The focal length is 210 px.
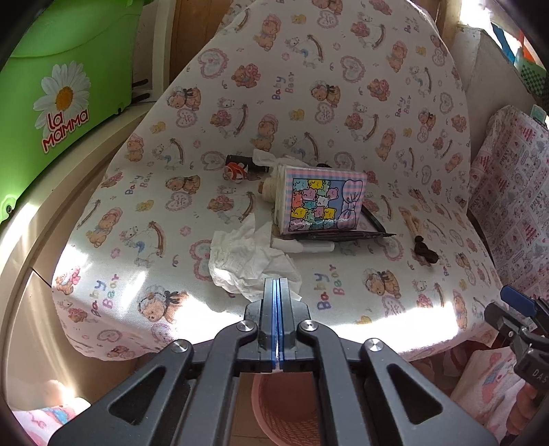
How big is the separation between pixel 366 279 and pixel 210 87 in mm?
243

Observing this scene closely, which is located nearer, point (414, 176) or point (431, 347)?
point (431, 347)

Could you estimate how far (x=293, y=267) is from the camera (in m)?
0.14

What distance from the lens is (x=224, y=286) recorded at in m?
0.13

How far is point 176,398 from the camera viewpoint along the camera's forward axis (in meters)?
0.04

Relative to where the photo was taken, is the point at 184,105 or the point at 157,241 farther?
the point at 184,105

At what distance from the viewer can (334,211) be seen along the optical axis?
16.7cm

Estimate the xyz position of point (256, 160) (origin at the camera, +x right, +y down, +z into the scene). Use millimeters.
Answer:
(-18, -75, 223)

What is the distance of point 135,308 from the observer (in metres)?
0.11

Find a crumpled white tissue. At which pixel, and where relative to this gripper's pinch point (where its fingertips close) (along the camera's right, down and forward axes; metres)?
[247,257], offset (-0.017, -0.015, 0.011)

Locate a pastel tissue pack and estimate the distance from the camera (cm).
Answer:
(322, 202), 16.1 cm

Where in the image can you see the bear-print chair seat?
(154, 206)

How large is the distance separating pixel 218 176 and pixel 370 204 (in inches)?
7.12

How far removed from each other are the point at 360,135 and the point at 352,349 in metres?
0.26

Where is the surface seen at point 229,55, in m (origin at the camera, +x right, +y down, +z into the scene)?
(-0.046, -0.184, 0.163)

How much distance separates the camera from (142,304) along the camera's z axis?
0.12 m

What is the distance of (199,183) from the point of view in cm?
20.7

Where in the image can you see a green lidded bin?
[68, 85]

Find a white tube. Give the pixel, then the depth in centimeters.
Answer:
[301,246], 16.1 centimeters

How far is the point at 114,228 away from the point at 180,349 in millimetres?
146

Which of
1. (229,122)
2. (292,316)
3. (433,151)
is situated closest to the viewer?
(292,316)

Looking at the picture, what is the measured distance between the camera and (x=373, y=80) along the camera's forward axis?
0.19 meters
